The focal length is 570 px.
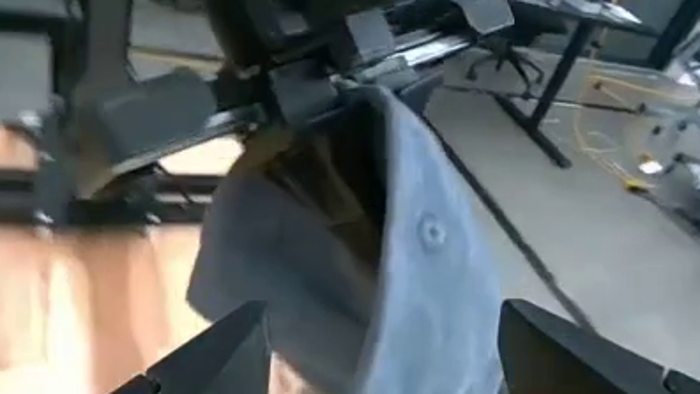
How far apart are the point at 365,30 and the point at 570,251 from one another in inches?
96.15

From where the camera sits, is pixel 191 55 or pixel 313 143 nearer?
pixel 313 143

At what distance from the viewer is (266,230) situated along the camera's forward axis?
0.225 m

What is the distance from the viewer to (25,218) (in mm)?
579

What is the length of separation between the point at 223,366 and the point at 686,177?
12.430ft

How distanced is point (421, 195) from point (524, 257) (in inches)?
89.45

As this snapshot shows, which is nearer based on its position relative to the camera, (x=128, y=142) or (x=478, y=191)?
(x=128, y=142)

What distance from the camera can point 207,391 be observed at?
6.7 cm

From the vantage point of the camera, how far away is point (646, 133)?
12.516 feet

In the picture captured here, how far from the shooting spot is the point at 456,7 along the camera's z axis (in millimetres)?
229

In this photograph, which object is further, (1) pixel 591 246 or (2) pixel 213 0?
(1) pixel 591 246

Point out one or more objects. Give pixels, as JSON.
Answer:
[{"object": "hat", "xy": [410, 311]}]

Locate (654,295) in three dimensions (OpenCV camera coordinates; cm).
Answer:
(125.9, 41.0, 235.6)

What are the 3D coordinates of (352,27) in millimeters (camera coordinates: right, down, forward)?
(1, -58, 198)

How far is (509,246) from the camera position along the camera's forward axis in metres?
2.350

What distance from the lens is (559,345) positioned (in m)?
0.084

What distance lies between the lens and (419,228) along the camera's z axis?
6.95 inches

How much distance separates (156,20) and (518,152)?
2.111 meters
